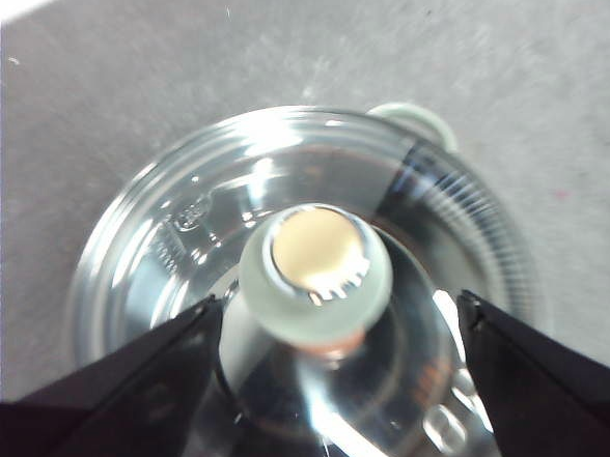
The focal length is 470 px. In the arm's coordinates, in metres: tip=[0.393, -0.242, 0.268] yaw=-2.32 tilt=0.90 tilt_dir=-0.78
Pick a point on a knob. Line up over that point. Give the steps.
Knob: at (316, 273)
Going straight down, the gripper lands at: (326, 419)
Gap right in the image ≈ -0.007 m
Gap up in the image ≈ 0.036 m
Image right, in the arm's axes = (cos(yaw), sin(yaw)) = (cos(-2.32), sin(-2.32)) = (-0.681, -0.732)
Image up, in the arm's axes = (-sin(yaw), cos(yaw)) = (0.732, -0.681)
Move = gap right * image right + gap up * image up = -0.007 * (-0.681, -0.732) + 0.036 * (0.732, -0.681) = (0.031, -0.019) m
Goal = tip + move = (0.393, -0.242) + (0.031, -0.019) = (0.424, -0.261) m
Distance to move = sqrt(0.031^2 + (-0.019)^2) = 0.036 m
Lined up before the move (within 0.02 m)? 0.036 >= 0.02, so no
